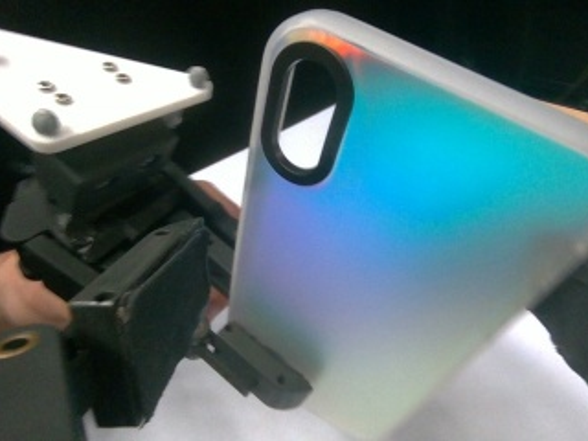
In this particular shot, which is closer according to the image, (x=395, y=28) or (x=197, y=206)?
(x=197, y=206)

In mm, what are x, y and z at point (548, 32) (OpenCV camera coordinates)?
(848, -628, 1253)

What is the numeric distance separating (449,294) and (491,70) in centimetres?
159.5

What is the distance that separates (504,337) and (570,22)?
1408 millimetres

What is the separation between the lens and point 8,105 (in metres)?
0.131

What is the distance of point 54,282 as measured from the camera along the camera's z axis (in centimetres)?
16.4

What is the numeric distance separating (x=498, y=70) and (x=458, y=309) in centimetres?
158.2

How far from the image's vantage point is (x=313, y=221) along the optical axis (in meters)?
0.113

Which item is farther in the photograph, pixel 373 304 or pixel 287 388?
pixel 287 388

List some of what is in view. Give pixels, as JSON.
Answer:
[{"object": "case", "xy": [416, 228]}]

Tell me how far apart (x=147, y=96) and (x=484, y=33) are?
1.530 meters

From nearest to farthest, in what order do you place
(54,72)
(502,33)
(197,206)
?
(54,72) < (197,206) < (502,33)

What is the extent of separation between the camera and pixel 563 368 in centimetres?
22.8

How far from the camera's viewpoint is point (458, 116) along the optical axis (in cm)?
6.9

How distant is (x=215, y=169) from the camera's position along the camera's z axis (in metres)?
0.529

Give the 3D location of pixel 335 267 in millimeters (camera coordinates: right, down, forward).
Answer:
(13, 14, 118)

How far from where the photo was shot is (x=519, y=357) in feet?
0.791

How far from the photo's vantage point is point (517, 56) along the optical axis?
134.5cm
